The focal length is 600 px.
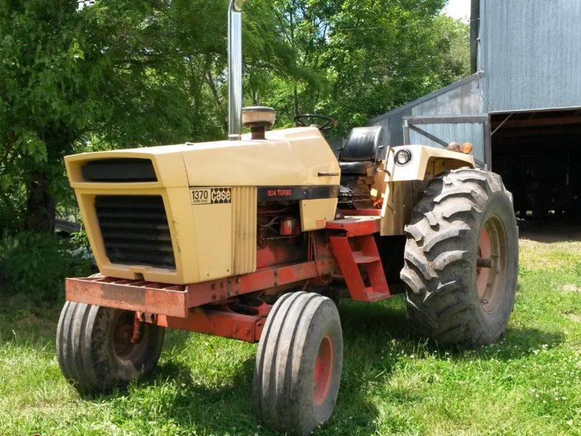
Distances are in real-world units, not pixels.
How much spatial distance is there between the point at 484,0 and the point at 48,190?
10502mm

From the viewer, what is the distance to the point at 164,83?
798 centimetres

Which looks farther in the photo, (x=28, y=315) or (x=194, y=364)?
(x=28, y=315)

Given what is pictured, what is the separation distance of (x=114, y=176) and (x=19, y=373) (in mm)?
1996

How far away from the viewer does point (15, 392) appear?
4118mm

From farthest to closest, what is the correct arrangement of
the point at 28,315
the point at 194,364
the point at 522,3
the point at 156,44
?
the point at 522,3 → the point at 156,44 → the point at 28,315 → the point at 194,364

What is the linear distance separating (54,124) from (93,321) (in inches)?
136

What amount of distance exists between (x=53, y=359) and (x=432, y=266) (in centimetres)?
313

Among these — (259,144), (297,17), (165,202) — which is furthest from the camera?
(297,17)

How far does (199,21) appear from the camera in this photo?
7505 mm

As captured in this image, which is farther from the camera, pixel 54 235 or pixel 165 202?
pixel 54 235

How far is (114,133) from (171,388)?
156 inches

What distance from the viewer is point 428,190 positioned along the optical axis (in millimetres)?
5078

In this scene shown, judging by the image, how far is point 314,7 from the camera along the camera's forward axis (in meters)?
22.5

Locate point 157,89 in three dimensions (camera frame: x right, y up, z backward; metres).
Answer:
(-1.70, 1.64, -7.68)

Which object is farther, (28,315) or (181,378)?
(28,315)

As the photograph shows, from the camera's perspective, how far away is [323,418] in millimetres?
3539

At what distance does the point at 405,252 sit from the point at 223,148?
6.04 ft

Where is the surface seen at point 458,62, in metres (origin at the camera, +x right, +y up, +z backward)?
(9.06, 8.36, -32.40)

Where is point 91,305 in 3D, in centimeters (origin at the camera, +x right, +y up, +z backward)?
(-135, -59, -408)

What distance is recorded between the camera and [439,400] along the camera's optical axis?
12.7 ft

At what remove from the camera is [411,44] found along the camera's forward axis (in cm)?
2361

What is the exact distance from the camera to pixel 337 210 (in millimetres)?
5121
